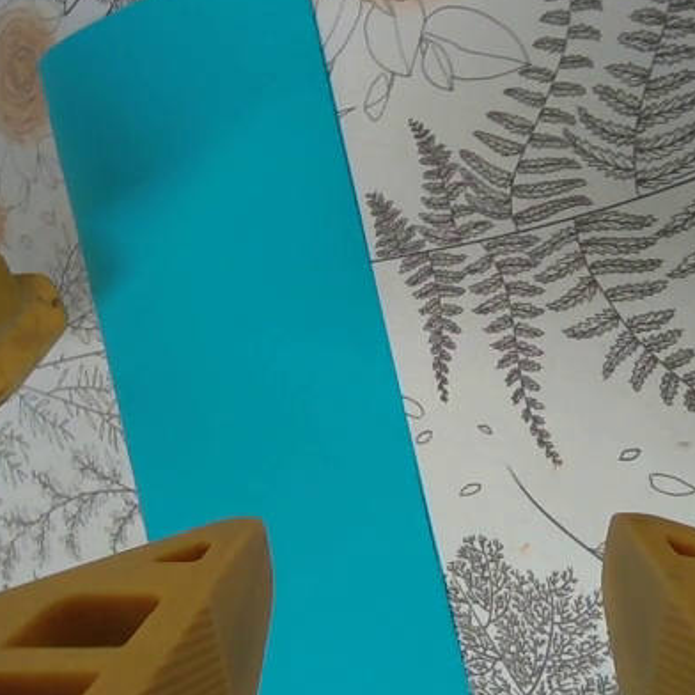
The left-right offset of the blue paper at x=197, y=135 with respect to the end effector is 0.06m to the left.
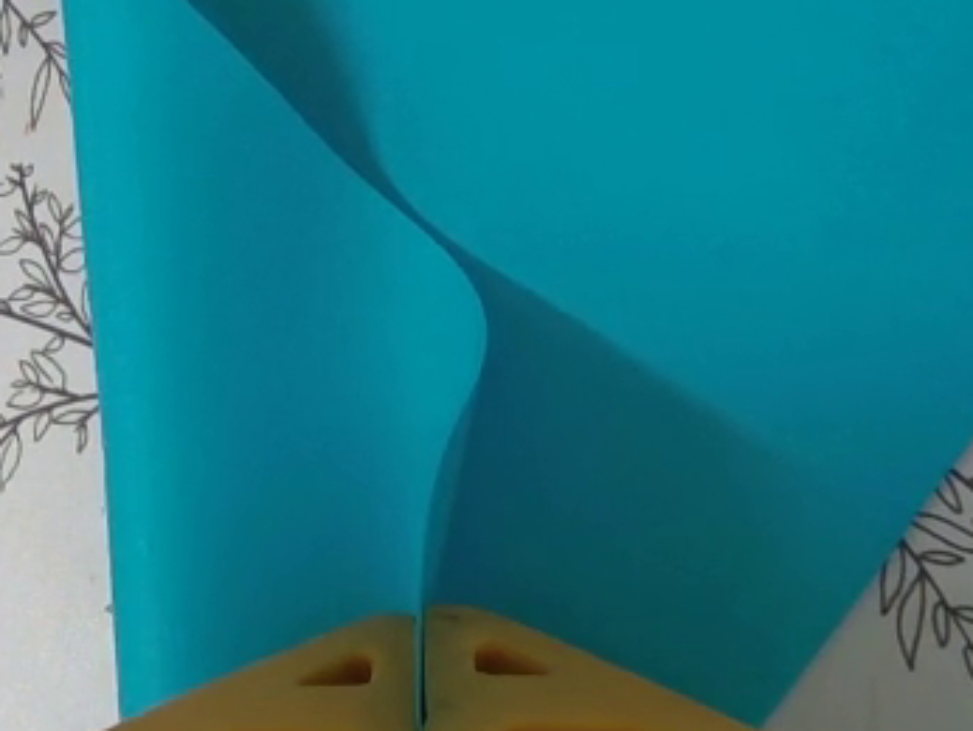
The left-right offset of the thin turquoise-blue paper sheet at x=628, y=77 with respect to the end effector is 0.02m to the right.
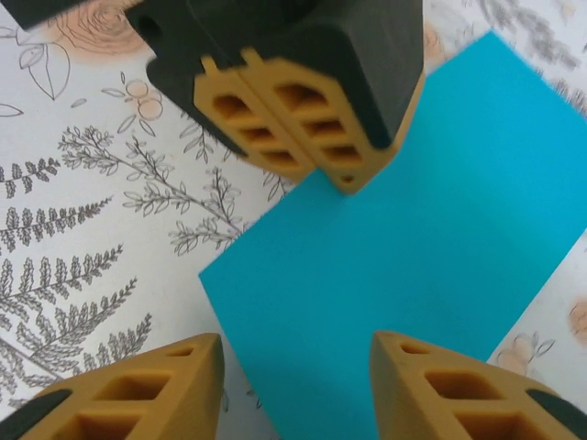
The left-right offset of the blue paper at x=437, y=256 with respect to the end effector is 0.05m to the right.
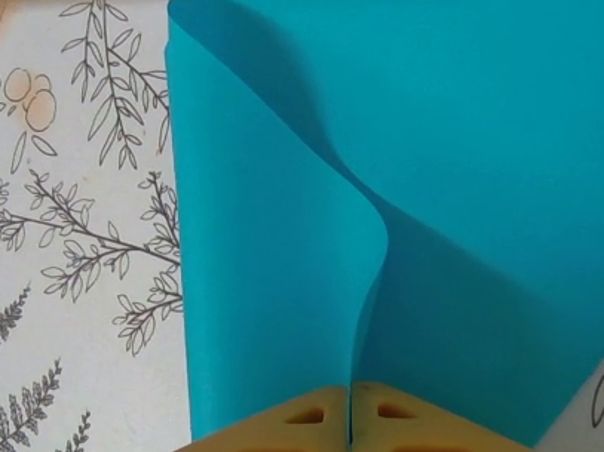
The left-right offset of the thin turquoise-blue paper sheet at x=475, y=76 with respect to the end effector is 0.02m to the right.
